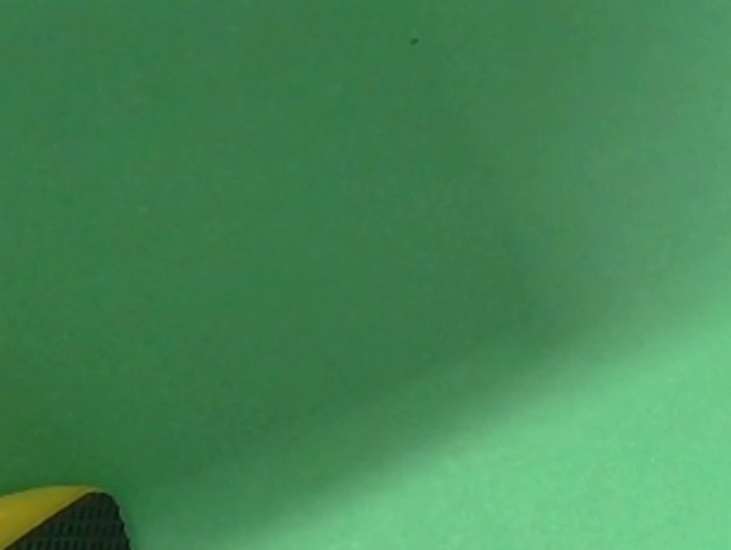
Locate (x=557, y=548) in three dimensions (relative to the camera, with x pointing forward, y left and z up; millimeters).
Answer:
(122, -25, -35)

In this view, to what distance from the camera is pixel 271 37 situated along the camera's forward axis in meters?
0.092

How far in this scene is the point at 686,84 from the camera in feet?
0.362

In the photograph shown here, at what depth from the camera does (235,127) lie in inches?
3.68

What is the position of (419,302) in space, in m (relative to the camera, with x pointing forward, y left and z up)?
(0.106, -0.006, -0.003)

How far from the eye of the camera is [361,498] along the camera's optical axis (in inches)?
4.33

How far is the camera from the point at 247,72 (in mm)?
92

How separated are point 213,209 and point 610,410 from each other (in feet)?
0.188

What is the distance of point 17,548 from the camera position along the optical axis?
83 millimetres

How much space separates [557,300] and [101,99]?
56 millimetres

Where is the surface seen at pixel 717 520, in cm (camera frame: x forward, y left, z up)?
(13.1, -5.0, -3.5)

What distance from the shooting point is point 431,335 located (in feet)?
0.352

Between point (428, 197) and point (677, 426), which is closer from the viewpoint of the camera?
point (428, 197)

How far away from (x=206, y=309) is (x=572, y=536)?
58mm

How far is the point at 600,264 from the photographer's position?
0.370 ft

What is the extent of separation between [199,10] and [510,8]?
33mm

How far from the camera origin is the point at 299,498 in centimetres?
10.7

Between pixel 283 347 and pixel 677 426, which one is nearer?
pixel 283 347

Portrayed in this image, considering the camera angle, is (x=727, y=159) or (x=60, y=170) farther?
(x=727, y=159)

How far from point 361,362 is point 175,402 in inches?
0.77
